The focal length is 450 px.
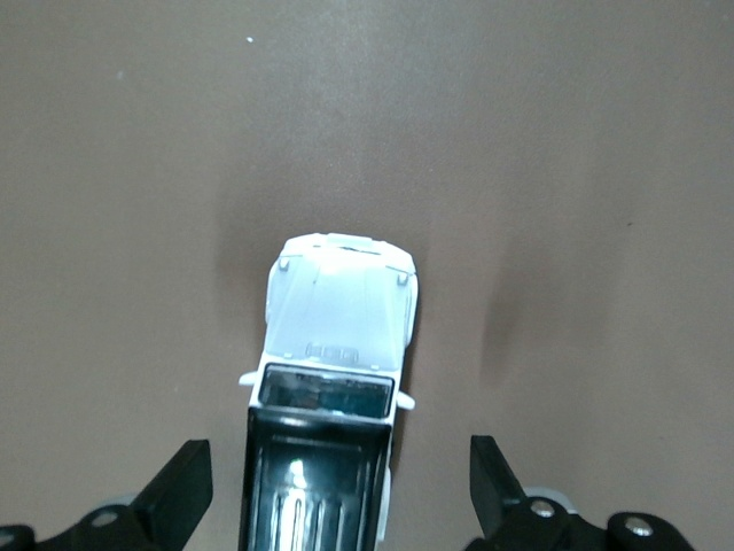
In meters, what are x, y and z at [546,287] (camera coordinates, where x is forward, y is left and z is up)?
(0.175, -0.069, -0.003)

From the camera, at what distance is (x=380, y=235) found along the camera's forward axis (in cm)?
17.4

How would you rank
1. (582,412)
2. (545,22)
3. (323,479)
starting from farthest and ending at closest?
1. (582,412)
2. (545,22)
3. (323,479)

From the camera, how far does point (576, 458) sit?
0.605 feet

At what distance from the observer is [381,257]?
0.15 metres

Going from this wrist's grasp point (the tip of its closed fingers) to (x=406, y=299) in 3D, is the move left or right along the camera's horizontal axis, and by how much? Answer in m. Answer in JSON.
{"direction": "right", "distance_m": 0.023}

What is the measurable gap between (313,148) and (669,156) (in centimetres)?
13.4

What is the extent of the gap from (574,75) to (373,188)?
8.5 centimetres

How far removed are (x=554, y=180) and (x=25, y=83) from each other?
0.21m

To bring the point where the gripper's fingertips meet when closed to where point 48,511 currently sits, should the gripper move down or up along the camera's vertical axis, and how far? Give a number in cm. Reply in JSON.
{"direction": "down", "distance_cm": 4.1}

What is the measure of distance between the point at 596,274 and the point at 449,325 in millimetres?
61

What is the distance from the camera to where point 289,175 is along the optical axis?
172mm

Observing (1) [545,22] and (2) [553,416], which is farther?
(2) [553,416]

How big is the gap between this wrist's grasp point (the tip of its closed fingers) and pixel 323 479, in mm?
30

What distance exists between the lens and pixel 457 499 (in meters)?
0.19

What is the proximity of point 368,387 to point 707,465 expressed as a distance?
5.98 inches

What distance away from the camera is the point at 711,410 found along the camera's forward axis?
179 millimetres

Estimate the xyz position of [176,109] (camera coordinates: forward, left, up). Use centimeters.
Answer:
(17.0, 7.5, 6.6)

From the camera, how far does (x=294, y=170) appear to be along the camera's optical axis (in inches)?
6.76

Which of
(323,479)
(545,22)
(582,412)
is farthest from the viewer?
(582,412)

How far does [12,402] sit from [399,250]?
17.8cm

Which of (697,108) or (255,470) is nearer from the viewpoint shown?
(255,470)

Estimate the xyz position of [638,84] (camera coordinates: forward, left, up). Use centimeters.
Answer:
(16.3, -9.9, 7.2)

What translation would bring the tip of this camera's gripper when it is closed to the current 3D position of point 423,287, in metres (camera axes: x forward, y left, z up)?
(0.012, -0.031, 0.059)

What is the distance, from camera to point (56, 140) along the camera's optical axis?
173 millimetres

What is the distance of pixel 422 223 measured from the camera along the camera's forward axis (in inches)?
6.81

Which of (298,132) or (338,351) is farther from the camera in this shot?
(298,132)
